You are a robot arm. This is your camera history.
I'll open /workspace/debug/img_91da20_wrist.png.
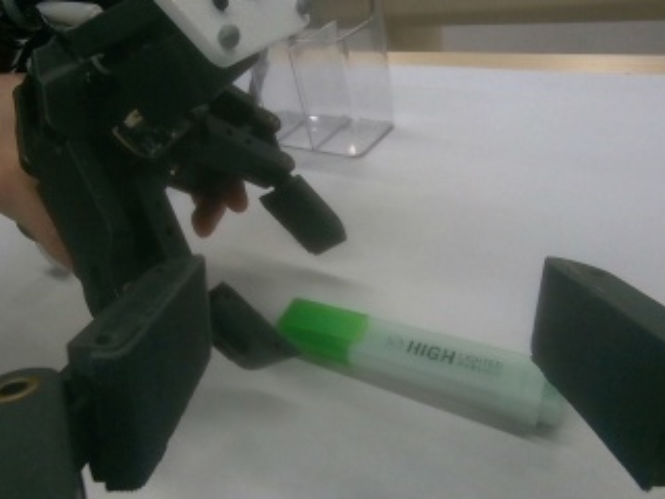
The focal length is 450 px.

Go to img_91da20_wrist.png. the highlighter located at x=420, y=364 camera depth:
18.0 centimetres
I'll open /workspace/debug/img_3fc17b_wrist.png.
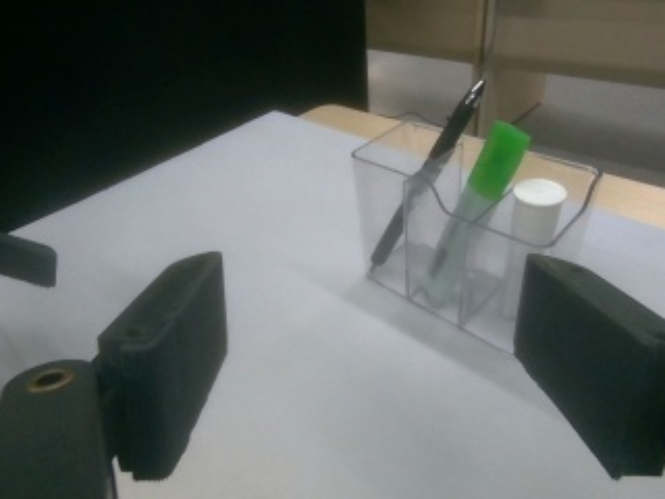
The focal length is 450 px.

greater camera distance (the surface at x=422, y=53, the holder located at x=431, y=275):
the surface at x=422, y=53
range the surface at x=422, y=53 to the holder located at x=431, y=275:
174.7 centimetres
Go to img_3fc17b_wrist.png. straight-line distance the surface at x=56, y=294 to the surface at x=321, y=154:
29.3 centimetres
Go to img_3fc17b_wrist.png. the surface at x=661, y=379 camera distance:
6.6 centimetres
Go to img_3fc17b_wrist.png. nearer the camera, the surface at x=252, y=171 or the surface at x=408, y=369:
the surface at x=408, y=369
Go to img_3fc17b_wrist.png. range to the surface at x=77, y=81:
106.2 centimetres
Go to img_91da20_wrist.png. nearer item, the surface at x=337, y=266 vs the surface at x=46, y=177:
the surface at x=46, y=177
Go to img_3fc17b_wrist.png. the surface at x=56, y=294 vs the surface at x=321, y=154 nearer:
the surface at x=56, y=294
